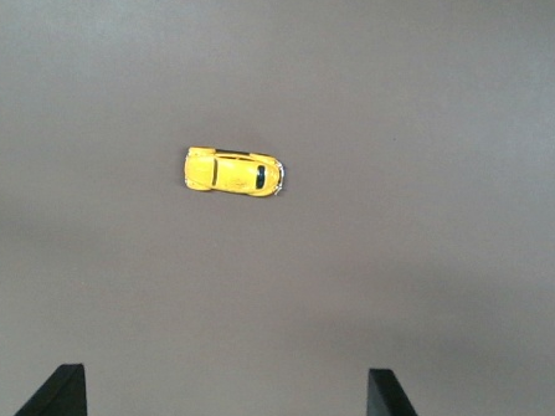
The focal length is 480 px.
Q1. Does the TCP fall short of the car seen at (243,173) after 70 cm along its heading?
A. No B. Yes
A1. A

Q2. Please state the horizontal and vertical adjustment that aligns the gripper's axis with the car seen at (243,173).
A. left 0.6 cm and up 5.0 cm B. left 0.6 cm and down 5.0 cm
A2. A

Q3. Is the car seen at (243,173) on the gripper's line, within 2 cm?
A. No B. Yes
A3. A

